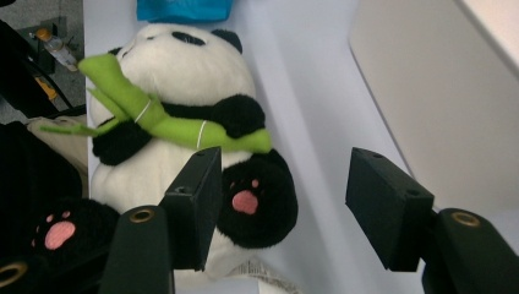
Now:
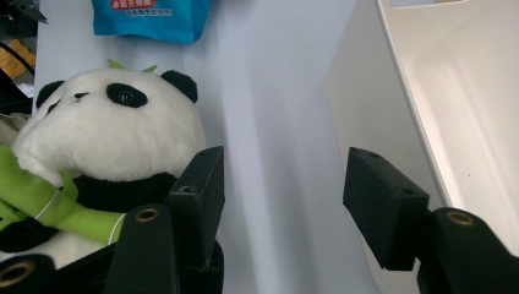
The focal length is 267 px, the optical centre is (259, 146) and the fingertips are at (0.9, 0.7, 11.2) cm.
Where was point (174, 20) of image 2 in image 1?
[207, 0]
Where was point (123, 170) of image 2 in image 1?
[196, 94]
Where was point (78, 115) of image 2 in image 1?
[157, 46]
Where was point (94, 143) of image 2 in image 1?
[172, 67]
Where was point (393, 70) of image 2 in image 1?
out of view
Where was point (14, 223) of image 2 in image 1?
[120, 123]
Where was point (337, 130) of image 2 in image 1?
[371, 86]
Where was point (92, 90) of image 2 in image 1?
[161, 33]
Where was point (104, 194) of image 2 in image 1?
[183, 112]
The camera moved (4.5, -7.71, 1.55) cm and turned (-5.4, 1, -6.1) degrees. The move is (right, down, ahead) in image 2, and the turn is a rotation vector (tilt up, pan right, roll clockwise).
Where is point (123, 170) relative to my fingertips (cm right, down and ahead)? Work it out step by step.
In image 1: (196, 94)
Lens distortion: small
Corrected for the turn = (196, 94) rotated by (5.4, -1, 6.1) degrees = (197, 60)
Shift in y = 60 − 170 = -110 px
Pixels from centre = 60 − 146 = -86 px
Depth = (focal length × move down − pixels from centre × move ahead) ÷ shift = (267 × (-7.71) − (-86) × 1.55) ÷ (-110) = (-2058.57 − (-133.3)) ÷ (-110) = -1925.27 ÷ (-110) = 17.5 cm
Right of the camera = (x − centre x) × depth ÷ focal length = (123 − 259) × 17.5 ÷ 267 = -8.9 cm
Down from the camera = (y − centre y) × depth ÷ focal length = (170 − 146) × 17.5 ÷ 267 = 1.6 cm
From the fingertips = (right, down, depth) − fingertips = (-8.9, 1.6, 17.5) − (0.9, 0.7, 11.2) = (-9.8, 0.9, 6.3) cm
Would closing now pinch that exact spot? no
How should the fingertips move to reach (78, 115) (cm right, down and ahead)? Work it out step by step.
In image 1: (157, 46)
Lens distortion: small
Corrected for the turn = (157, 46) rotated by (5.4, -1, 6.1) degrees = (160, 4)
Shift in y = 4 − 115 = -111 px
Pixels from centre = 4 − 146 = -142 px
Depth = (focal length × move down − pixels from centre × move ahead) ÷ shift = (267 × (-7.71) − (-142) × 1.55) ÷ (-111) = (-2058.57 − (-220.1)) ÷ (-111) = -1838.47 ÷ (-111) = 16.6 cm
Right of the camera = (x − centre x) × depth ÷ focal length = (78 − 259) × 16.6 ÷ 267 = -11.3 cm
Down from the camera = (y − centre y) × depth ÷ focal length = (115 − 146) × 16.6 ÷ 267 = -1.9 cm
From the fingertips = (right, down, depth) − fingertips = (-11.3, -1.9, 16.6) − (0.9, 0.7, 11.2) = (-12.2, -2.6, 5.4) cm
Would closing now pinch that exact spot? no
